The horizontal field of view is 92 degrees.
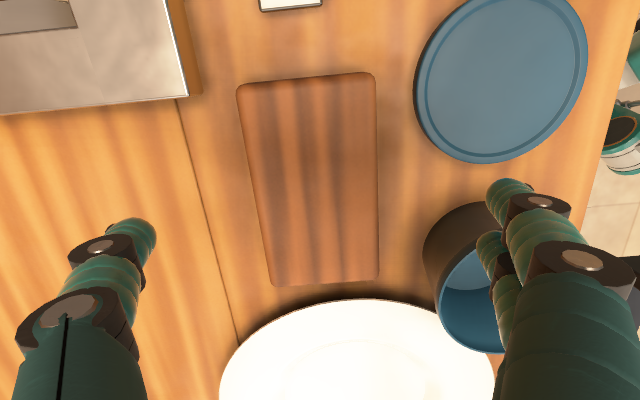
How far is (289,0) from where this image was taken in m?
0.172

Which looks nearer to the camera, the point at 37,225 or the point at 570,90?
the point at 570,90

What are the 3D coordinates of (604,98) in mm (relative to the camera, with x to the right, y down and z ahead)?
(181, -64, 198)

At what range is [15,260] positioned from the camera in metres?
0.244

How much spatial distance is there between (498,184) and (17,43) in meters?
0.242

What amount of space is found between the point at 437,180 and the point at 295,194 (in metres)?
0.101

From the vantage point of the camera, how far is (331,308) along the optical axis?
0.793 ft

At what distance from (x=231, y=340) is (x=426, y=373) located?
179 millimetres

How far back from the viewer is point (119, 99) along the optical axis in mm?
174

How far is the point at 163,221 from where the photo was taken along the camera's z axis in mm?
231

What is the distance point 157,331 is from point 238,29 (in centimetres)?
25.2

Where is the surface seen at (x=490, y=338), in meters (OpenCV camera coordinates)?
(0.118, 0.096, 0.215)

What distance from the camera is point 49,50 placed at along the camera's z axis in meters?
0.164

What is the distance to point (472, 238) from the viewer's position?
184 mm

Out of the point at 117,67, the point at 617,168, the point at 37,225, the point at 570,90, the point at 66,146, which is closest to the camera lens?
the point at 117,67

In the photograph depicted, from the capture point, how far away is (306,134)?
180 millimetres

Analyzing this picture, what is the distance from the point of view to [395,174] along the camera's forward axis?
0.713 ft

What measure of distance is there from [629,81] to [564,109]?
57.2 cm

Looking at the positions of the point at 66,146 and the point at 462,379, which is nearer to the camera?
the point at 66,146

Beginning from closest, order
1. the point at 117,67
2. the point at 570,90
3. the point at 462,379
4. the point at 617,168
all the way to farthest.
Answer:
the point at 117,67 < the point at 570,90 < the point at 462,379 < the point at 617,168

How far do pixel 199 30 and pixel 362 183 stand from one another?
0.132 metres

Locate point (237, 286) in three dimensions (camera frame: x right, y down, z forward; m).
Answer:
(-0.067, 0.071, 0.255)

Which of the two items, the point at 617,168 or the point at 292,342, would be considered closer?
the point at 292,342
